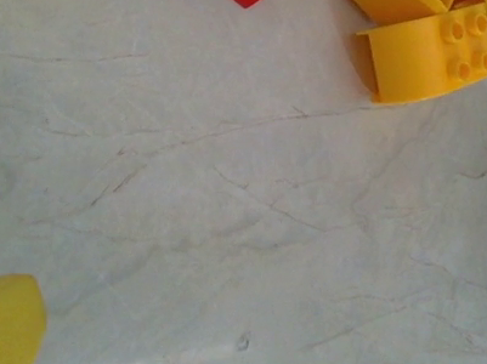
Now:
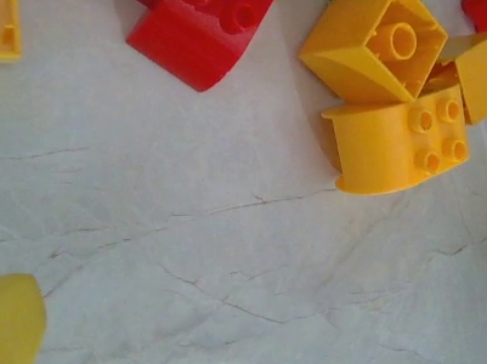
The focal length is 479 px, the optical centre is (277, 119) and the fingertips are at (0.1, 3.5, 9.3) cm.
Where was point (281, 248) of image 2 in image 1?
[321, 160]
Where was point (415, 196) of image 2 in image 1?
[442, 119]
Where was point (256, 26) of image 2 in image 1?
out of view
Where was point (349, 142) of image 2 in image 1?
[385, 52]
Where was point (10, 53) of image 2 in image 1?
out of view
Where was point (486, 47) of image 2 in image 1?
out of view
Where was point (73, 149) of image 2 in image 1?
[135, 55]
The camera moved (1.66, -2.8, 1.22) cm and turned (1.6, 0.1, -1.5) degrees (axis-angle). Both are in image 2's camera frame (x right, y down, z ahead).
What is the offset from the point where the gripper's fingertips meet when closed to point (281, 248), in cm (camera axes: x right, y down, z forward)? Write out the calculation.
In image 1: (321, 160)
Lens distortion: small
With the camera's turn undone = (321, 160) rotated by (-1.6, -0.1, 1.5) degrees = (319, 175)
Parallax in y = 175 - 248 = -73 px
Pixels from centre = 175 - 119 = 56 px
Depth = (focal length · move down - pixels from centre · move ahead) / parallax = (479 · (-2.8) - 56 · 1.22) / (-73) = (-1341.2 - 68.32) / (-73) = -1409.52 / (-73) = 19.3 cm
Right of the camera = (x - centre x) · depth / focal length = (281 - 277) · 19.3 / 479 = 0.2 cm
Down from the camera = (y - centre y) · depth / focal length = (248 - 119) · 19.3 / 479 = 5.2 cm
From the fingertips = (right, down, depth) - fingertips = (0.2, 5.2, 19.3) - (0.1, 3.5, 9.3) = (0.1, 1.7, 10.0) cm
Would the fingertips close on that exact spot? no
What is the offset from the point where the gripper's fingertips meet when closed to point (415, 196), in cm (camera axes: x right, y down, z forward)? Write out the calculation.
In image 1: (442, 119)
Lens distortion: small
With the camera's turn undone = (442, 119) rotated by (-1.6, -0.1, 1.5) degrees = (441, 137)
Parallax in y = 137 - 196 = -59 px
Pixels from centre = 137 - 119 = 18 px
Depth = (focal length · move down - pixels from centre · move ahead) / parallax = (479 · (-2.8) - 18 · 1.22) / (-59) = (-1341.2 - 21.96) / (-59) = -1363.16 / (-59) = 23.1 cm
Right of the camera = (x - centre x) · depth / focal length = (415 - 277) · 23.1 / 479 = 6.7 cm
Down from the camera = (y - centre y) · depth / focal length = (196 - 119) · 23.1 / 479 = 3.7 cm
From the fingertips = (right, down, depth) - fingertips = (6.7, 3.7, 23.1) - (0.1, 3.5, 9.3) = (6.6, 0.2, 13.8) cm
Would the fingertips close on that exact spot? no
